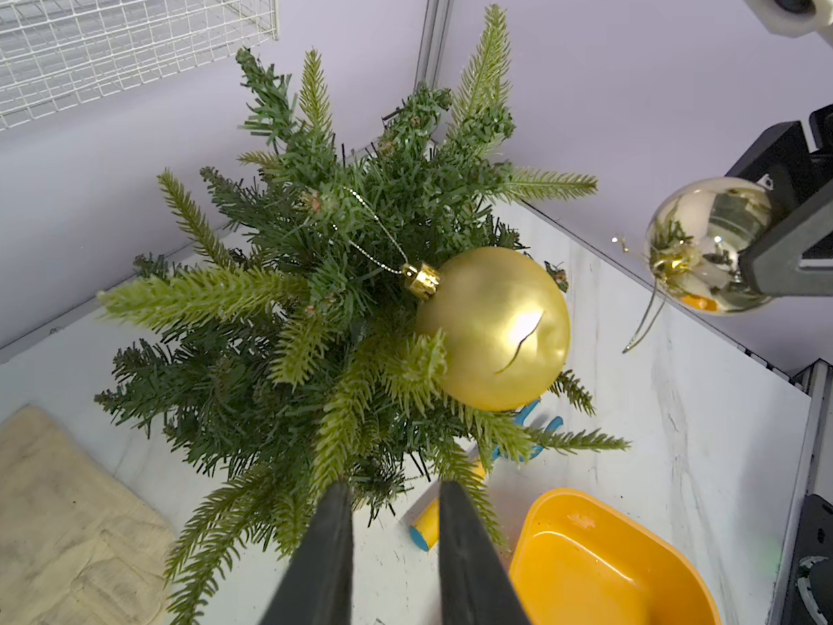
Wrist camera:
### How far are you from the shiny gold ornament near x=703, y=247? Measure from the fingertips.
175 mm away.

### Need the left-right offset of the matte gold ornament near x=495, y=325 wrt the fingertips.
Something like 31 mm right.

### what is distance of the matte gold ornament near x=495, y=325 to the camera
153 mm.

